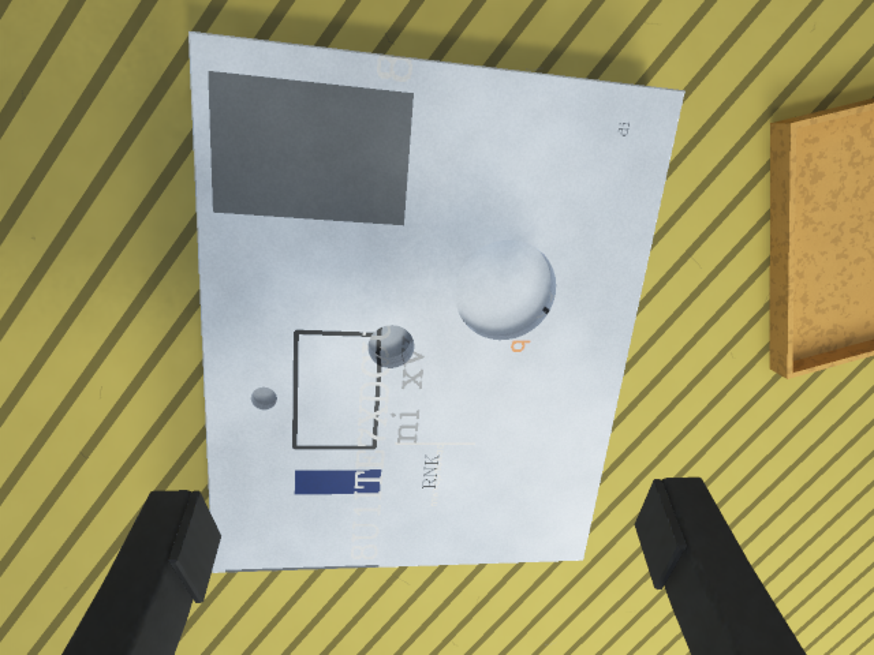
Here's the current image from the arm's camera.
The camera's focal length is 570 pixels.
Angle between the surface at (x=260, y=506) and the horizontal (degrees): 0°
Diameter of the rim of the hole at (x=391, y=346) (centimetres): 1.5 centimeters
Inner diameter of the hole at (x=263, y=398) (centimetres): 0.8 centimeters
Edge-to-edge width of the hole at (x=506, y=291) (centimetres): 3.4 centimeters
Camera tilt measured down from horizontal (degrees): 69°
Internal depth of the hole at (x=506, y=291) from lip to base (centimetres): 0.5 centimeters
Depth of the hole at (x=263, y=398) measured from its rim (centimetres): 0.5 centimeters
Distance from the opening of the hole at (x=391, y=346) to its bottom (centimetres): 1.0 centimeters
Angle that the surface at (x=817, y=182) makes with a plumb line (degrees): 90°
